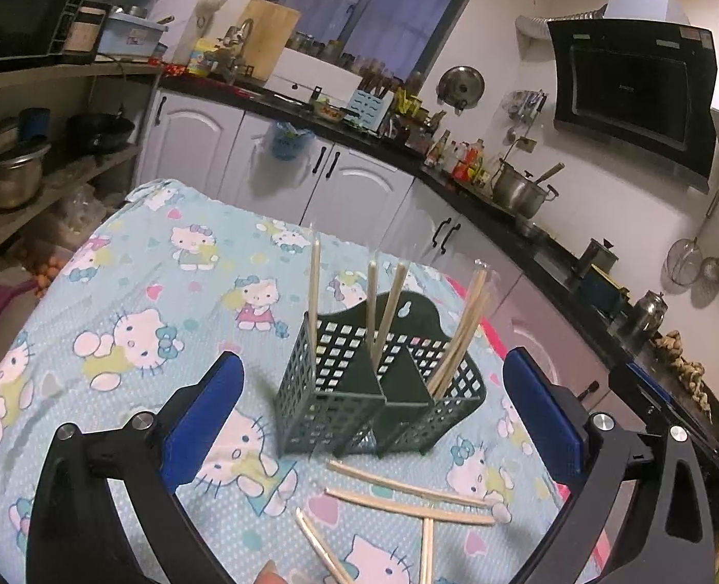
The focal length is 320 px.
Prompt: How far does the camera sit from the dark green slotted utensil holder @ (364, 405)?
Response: 239 millimeters or so.

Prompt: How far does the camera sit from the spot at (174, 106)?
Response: 989 millimeters or so.

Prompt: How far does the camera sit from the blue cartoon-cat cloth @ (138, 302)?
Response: 316 millimeters or so.

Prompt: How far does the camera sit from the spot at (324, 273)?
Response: 559 millimeters or so.

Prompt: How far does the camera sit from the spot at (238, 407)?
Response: 284 millimeters or so.

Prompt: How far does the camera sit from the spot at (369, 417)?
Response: 248 millimeters or so.

